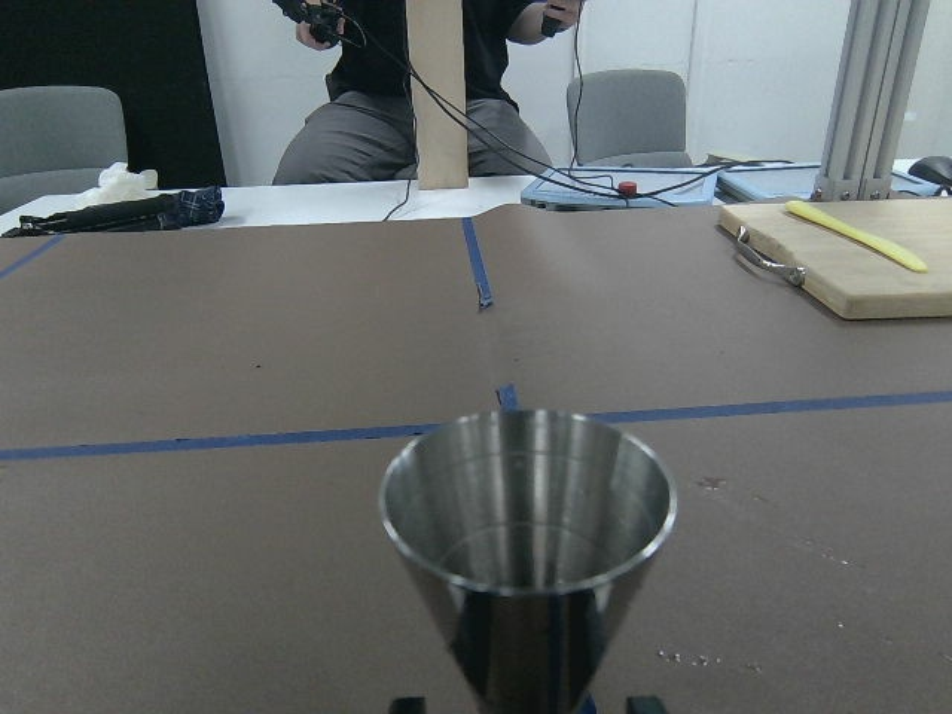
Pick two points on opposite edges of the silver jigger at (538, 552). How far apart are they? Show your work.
Real span ≈ 4.6 cm
Edge pixels: (430, 610), (671, 483)
Apparent span = √((671 − 430)² + (610 − 483)²) = 272 px
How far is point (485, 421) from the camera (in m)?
0.14
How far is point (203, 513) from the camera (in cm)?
29.5
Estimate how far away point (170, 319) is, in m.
0.49
